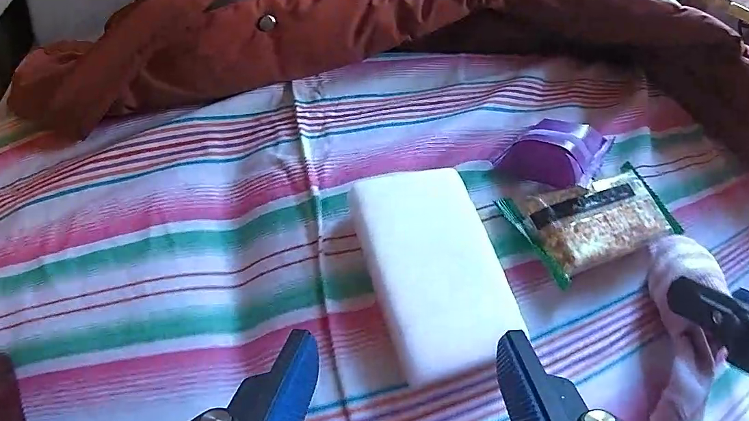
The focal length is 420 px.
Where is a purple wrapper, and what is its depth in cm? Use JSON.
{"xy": [553, 155], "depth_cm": 21.8}
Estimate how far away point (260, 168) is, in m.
0.23
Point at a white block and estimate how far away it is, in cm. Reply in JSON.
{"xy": [432, 268], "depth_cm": 17.9}
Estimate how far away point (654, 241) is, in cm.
22.3
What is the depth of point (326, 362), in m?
0.17
